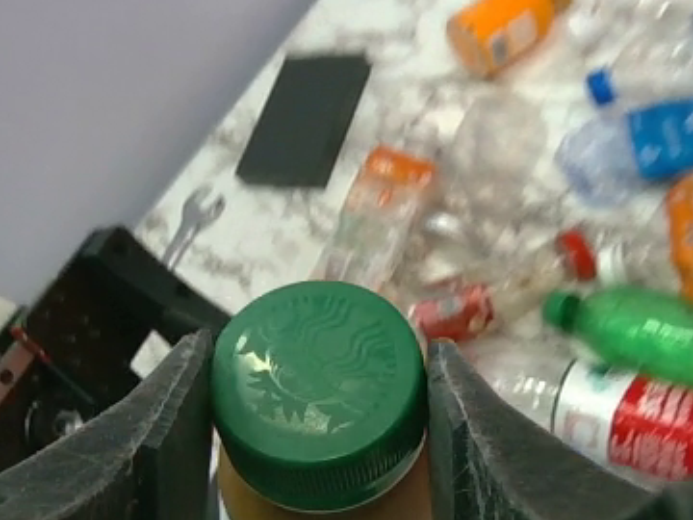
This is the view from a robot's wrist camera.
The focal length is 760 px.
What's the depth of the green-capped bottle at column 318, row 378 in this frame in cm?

12.8 cm

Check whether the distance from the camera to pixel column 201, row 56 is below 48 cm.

no

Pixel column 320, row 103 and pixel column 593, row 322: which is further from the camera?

pixel column 320, row 103

